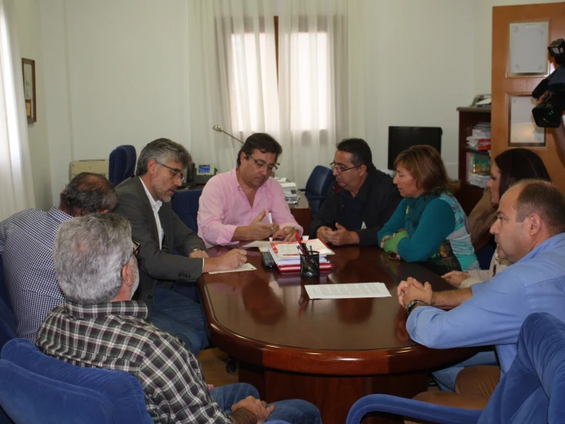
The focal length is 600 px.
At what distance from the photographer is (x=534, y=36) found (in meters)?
4.44

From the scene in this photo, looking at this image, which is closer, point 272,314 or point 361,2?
point 272,314

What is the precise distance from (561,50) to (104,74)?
4323 mm

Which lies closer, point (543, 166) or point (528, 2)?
point (543, 166)

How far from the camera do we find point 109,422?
1.09m

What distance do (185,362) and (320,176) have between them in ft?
14.1

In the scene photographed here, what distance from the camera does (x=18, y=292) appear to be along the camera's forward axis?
2065 mm

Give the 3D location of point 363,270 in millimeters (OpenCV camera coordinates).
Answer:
(341, 245, 2547)

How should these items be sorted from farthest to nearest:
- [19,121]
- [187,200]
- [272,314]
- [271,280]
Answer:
[19,121] > [187,200] > [271,280] > [272,314]

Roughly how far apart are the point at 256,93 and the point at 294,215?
2.20 metres

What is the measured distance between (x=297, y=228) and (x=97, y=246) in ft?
6.46

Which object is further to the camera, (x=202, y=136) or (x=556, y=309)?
(x=202, y=136)

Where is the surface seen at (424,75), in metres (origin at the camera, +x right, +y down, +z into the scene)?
(1.53, -1.46, 6.49)

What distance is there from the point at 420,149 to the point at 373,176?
28.4 inches

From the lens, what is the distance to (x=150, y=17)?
6.07 metres

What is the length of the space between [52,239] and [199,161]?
163 inches

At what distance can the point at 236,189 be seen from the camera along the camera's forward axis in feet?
11.4

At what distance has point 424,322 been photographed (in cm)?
172

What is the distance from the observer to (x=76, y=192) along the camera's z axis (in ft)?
7.45

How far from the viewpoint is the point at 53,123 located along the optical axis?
585 cm

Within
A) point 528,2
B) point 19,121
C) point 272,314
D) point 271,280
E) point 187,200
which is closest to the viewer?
point 272,314

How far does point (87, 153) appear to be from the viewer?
615 cm

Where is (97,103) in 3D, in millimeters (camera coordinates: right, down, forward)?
(-1891, -1110, 6117)
